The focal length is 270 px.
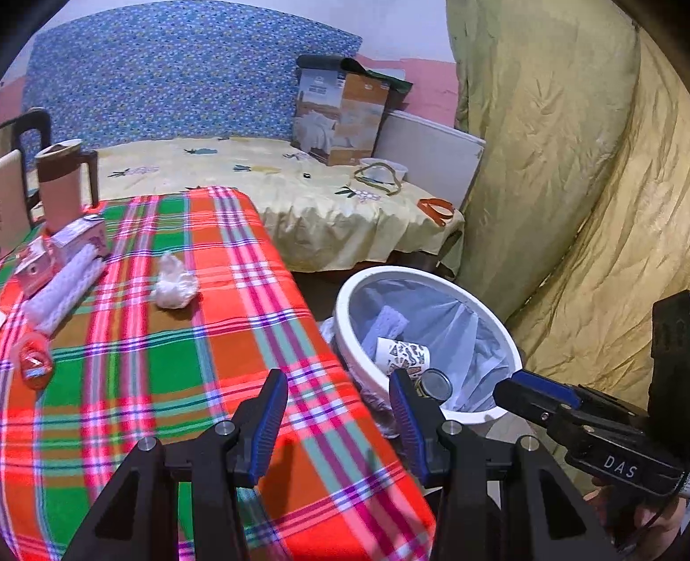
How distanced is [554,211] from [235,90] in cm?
152.7

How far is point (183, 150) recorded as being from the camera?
97.9 centimetres

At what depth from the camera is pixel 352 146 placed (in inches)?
50.69

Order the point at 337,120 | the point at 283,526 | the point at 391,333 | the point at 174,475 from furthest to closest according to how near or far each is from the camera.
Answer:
1. the point at 337,120
2. the point at 391,333
3. the point at 283,526
4. the point at 174,475

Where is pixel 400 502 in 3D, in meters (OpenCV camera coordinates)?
(0.038, 0.144, 0.132)

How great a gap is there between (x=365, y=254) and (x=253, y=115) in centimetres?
108.5

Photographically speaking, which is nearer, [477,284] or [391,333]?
[391,333]

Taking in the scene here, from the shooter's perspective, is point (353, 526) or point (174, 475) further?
point (353, 526)

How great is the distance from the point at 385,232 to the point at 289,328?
666mm

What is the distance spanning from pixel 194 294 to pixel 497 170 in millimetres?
1062

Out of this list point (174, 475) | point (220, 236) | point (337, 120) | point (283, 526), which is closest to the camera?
point (174, 475)

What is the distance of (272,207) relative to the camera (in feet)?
2.06

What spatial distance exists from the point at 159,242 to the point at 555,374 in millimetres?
1157

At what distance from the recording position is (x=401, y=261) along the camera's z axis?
1.21 meters

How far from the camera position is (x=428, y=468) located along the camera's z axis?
0.194ft

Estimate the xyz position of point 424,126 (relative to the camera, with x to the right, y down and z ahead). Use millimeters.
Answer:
(386, -764, 1148)

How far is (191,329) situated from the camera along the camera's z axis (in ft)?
0.66

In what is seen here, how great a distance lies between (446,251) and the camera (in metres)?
1.11

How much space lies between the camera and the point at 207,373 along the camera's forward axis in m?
0.17

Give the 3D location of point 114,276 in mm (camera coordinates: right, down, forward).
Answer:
(-247, -11, 216)

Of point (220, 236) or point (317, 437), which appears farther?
point (220, 236)

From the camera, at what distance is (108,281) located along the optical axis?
208 mm

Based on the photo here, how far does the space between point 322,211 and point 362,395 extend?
0.58m
